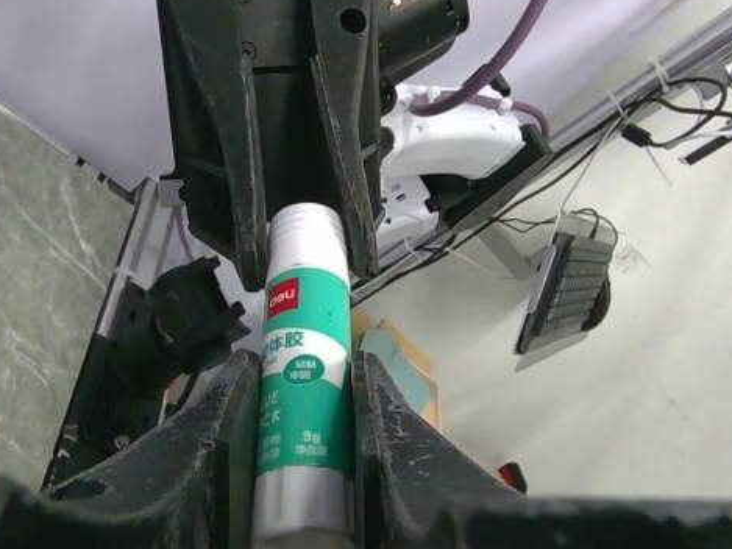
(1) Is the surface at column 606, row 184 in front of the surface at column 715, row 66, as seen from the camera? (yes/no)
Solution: No
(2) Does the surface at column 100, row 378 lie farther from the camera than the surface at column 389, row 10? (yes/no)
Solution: Yes
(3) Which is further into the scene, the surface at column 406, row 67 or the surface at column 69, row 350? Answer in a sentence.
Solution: That's the surface at column 69, row 350.
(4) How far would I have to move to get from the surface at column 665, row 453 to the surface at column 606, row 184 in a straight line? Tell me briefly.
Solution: Somewhere around 93.6 cm.
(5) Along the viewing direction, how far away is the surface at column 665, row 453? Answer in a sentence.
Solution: The camera is 173.3 cm from the surface at column 665, row 453.
